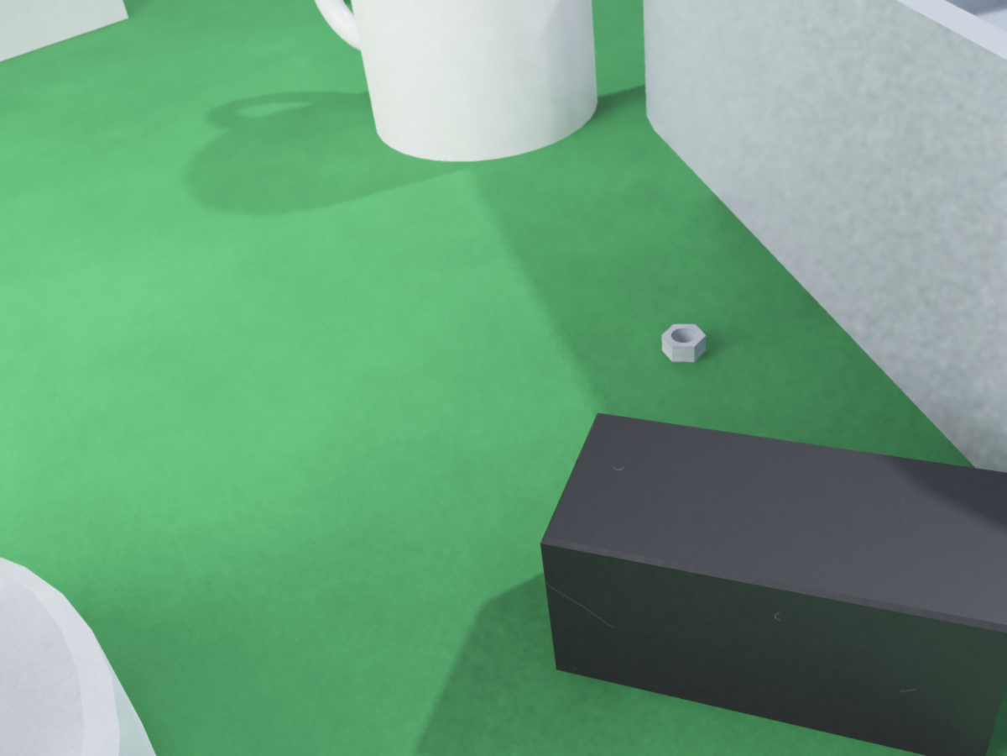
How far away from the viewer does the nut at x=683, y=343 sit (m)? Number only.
0.27
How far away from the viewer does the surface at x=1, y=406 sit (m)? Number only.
0.29
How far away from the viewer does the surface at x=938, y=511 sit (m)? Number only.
0.18
